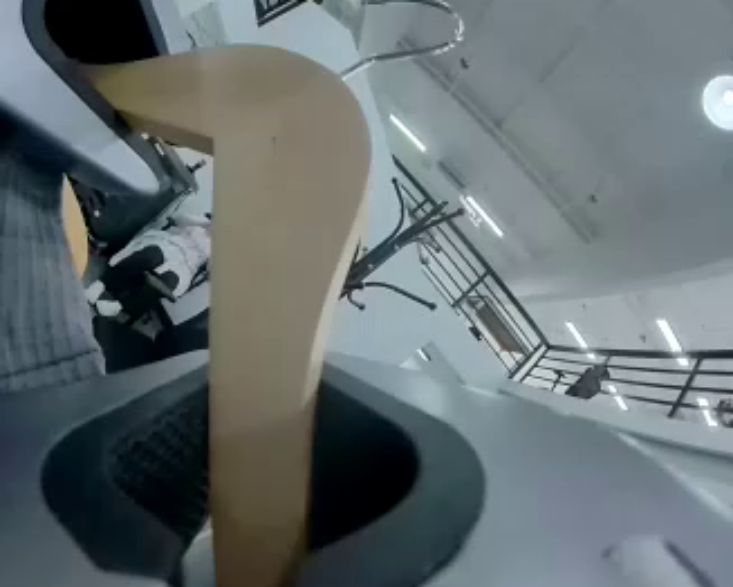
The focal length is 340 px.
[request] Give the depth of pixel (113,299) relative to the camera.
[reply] Roughly 2.00 m
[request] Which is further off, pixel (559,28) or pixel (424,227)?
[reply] Pixel (559,28)
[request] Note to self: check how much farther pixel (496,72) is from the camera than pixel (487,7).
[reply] Roughly 0.86 m
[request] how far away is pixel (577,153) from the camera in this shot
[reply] Roughly 4.85 m
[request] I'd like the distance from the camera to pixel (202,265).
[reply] Roughly 2.72 m
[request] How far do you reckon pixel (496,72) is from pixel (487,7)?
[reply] Roughly 1.07 m
